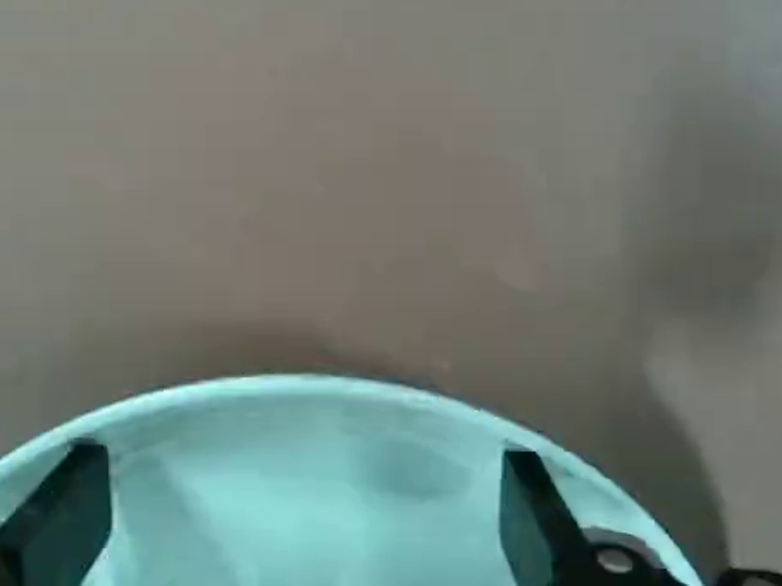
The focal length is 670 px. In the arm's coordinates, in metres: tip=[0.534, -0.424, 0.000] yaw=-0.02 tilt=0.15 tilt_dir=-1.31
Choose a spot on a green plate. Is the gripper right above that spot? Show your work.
Green plate: pixel (309, 524)
Going straight down, the gripper lands at: (310, 457)
Gap right in the picture ≈ -0.001 m
Gap up in the picture ≈ -0.016 m
Picture right, in the arm's axes = (cos(yaw), sin(yaw)) = (cos(-0.02), sin(-0.02)) = (1.000, -0.020)
Picture up, in the arm's axes = (-sin(yaw), cos(yaw)) = (0.020, 1.000)
Move = gap right * picture right + gap up * picture up = -0.001 * (1.000, -0.020) + (-0.016) * (0.020, 1.000) = (-0.001, -0.016) m
New position = tip + move = (0.534, -0.424) + (-0.001, -0.016) = (0.533, -0.440) m
Length of the move = sqrt((-0.001)^2 + (-0.016)^2) = 0.016 m
Lined up (within 0.02 m)? 0.016 < 0.02, so yes
